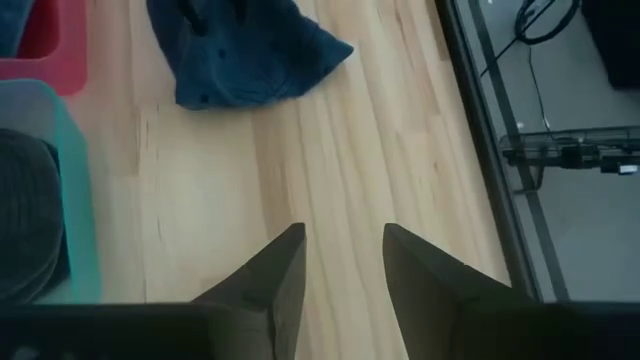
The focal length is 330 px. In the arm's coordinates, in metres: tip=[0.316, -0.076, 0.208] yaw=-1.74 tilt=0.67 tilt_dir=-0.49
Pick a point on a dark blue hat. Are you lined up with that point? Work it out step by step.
Dark blue hat: pixel (250, 54)
Going straight down, the gripper lands at: (274, 259)
Gap right in the image ≈ -0.036 m
Gap up in the image ≈ 0.204 m
Image right, in the arm's axes = (cos(yaw), sin(yaw)) = (cos(-1.74), sin(-1.74)) = (-0.168, -0.986)
Image up, in the arm's axes = (-sin(yaw), cos(yaw)) = (0.986, -0.168)
Move = gap right × image right + gap up × image up = -0.036 × (-0.168, -0.986) + 0.204 × (0.986, -0.168) = (0.207, 0.001) m
Goal = tip + move = (0.316, -0.076) + (0.207, 0.001) = (0.523, -0.075) m
Length of the move = √(0.207² + 0.001²) = 0.207 m
Lined up (within 0.02 m)? 0.207 ≥ 0.02, so no
